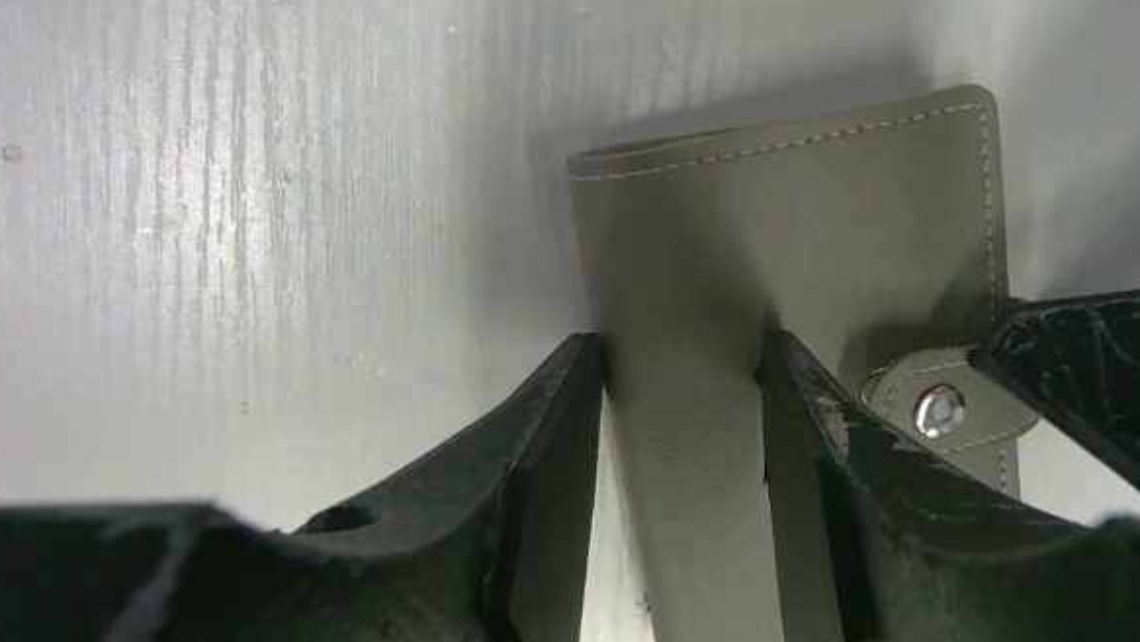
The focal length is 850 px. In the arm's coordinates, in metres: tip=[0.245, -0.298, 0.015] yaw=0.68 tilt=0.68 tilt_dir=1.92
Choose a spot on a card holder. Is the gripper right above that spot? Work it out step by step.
Card holder: at (789, 224)
Where the gripper would land: (680, 350)
Offset right in the picture: about 0.017 m
Offset up in the picture: about 0.024 m
Picture right, in the arm's axes = (cos(yaw), sin(yaw)) = (cos(0.68), sin(0.68)) = (0.778, 0.629)
Picture up, in the arm's axes = (-sin(yaw), cos(yaw)) = (-0.629, 0.778)
Move = offset right * picture right + offset up * picture up = 0.017 * (0.778, 0.629) + 0.024 * (-0.629, 0.778) = (-0.002, 0.029) m
New position = tip + move = (0.245, -0.298) + (-0.002, 0.029) = (0.243, -0.269) m
Distance to move = sqrt((-0.002)^2 + 0.029^2) = 0.029 m
Lined up (within 0.02 m)? 0.029 >= 0.02, so no
